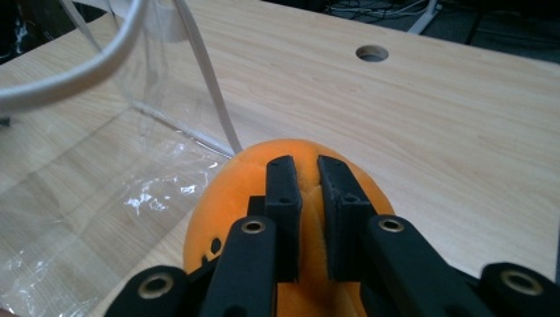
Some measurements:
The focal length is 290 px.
### From the camera, how far is the spot at (334, 54)? A rough figure will do.
Roughly 0.45 metres

### I'd like the distance from the camera to the spot at (476, 91). A rough figure will do.
Roughly 0.37 metres

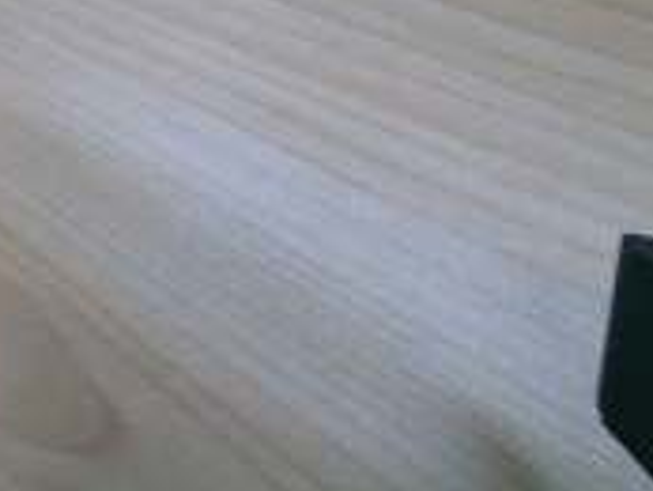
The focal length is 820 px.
### From the camera, how far is the spot at (507, 277)? A rough figure will do.
Roughly 0.13 metres

### I'd like the distance from the camera to the spot at (152, 118). A rough figure will do.
Roughly 0.14 metres

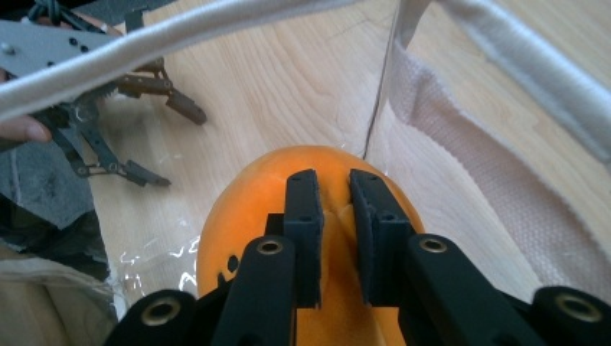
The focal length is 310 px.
### From the camera, how far is the spot at (314, 91)? A rough figure will do.
Roughly 0.33 metres

### I'd like the distance from the camera to the spot at (229, 268). A rough figure will do.
Roughly 0.10 metres

